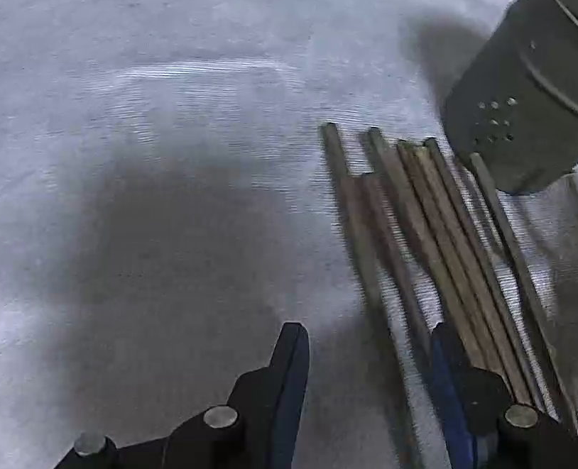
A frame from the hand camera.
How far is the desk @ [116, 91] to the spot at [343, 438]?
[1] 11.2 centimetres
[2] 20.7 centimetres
[2]

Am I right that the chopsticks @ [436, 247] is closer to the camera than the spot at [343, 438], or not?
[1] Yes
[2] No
[2]

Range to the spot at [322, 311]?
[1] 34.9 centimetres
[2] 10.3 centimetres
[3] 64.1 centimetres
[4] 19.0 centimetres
[4]

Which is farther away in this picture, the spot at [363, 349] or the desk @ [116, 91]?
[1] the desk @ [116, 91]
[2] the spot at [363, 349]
[1]

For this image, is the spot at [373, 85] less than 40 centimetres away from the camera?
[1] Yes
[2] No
[1]

